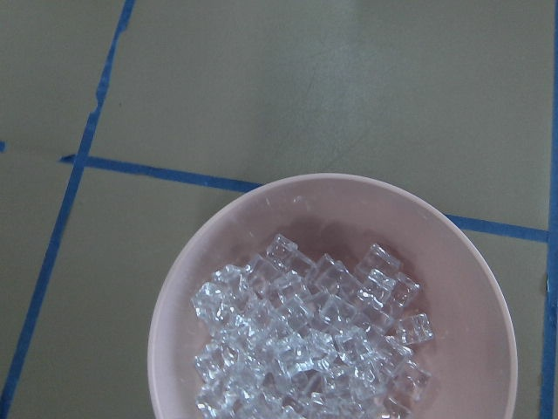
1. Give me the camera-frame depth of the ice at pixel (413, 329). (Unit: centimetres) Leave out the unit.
28.5
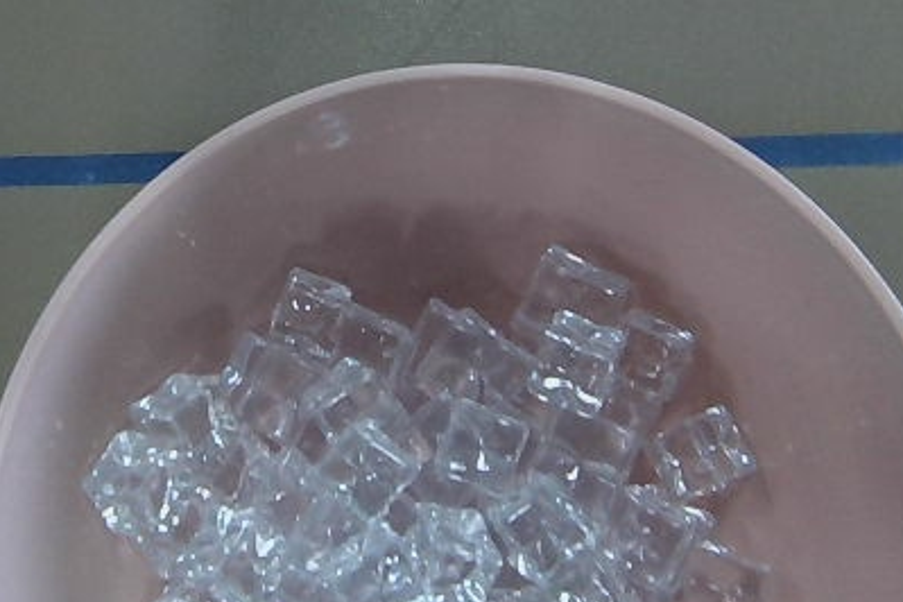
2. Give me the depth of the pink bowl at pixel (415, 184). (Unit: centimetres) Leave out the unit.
27.0
